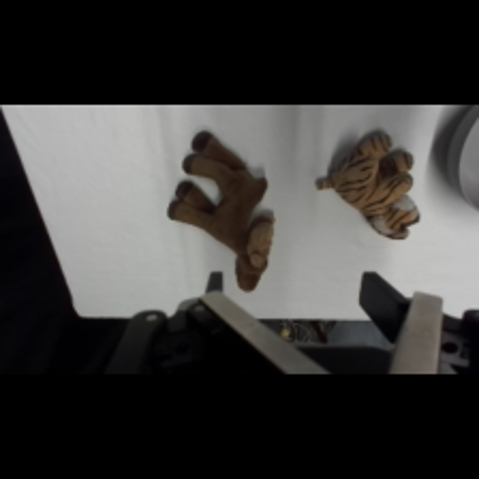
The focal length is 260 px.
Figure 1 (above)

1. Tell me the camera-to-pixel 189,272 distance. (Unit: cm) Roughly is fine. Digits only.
47
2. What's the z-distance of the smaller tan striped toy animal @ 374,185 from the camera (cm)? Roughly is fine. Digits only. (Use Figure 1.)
32
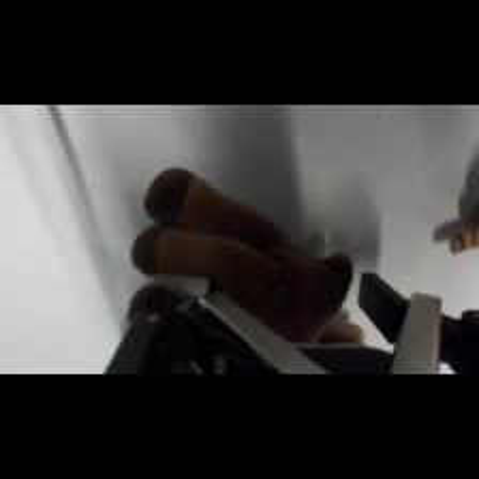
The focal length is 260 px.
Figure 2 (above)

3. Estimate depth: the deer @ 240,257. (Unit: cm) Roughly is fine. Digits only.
12
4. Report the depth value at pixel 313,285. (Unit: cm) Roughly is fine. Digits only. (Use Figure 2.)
12
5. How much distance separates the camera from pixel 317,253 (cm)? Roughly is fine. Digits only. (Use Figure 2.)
17
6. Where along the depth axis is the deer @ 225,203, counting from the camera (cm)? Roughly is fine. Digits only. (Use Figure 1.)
35
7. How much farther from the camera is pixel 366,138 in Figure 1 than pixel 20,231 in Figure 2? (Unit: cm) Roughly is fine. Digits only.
19
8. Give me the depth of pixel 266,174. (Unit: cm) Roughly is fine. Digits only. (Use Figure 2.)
15
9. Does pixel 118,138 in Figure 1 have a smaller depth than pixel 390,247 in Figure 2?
No.
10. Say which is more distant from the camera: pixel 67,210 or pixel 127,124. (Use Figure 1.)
pixel 67,210
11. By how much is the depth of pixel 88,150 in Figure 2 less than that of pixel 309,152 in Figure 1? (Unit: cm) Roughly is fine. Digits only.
22
